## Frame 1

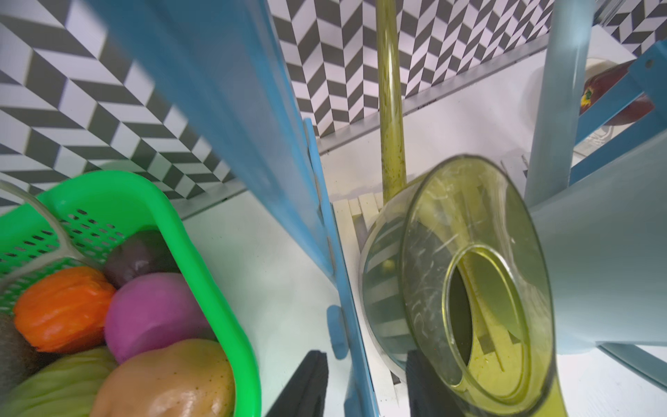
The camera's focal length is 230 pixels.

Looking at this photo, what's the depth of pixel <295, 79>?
26.2 centimeters.
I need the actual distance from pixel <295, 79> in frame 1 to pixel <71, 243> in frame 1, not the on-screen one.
26.3 centimeters.
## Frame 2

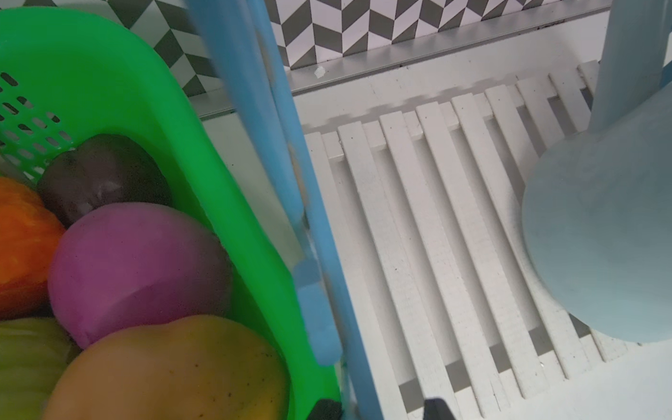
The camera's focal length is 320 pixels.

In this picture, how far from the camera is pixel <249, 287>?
13.9 centimeters.
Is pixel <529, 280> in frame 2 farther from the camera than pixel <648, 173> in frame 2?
Yes.
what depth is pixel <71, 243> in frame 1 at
21.3 centimeters.
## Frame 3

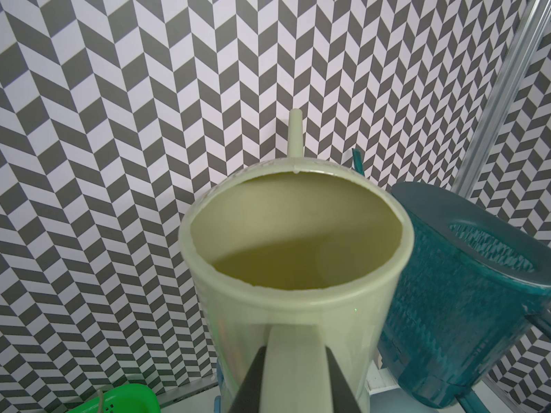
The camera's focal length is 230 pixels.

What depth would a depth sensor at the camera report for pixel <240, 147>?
33.0 centimeters.
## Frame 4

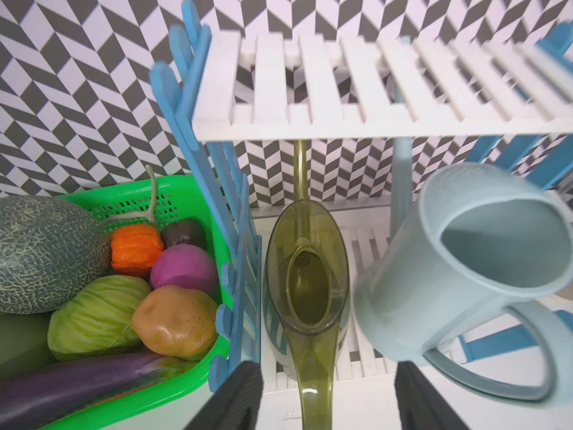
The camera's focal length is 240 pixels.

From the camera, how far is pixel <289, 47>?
16.7 centimeters.
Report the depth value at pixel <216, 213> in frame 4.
15.5 centimeters.
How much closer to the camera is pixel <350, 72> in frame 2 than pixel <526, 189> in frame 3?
17.1 centimeters.
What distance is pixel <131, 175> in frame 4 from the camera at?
36.9 centimeters.
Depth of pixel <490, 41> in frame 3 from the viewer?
40.8 centimeters.
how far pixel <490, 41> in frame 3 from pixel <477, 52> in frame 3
2.7 centimeters.
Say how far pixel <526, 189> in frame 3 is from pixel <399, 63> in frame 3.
35.6 centimeters.
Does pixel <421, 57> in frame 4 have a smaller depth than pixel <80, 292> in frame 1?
Yes.
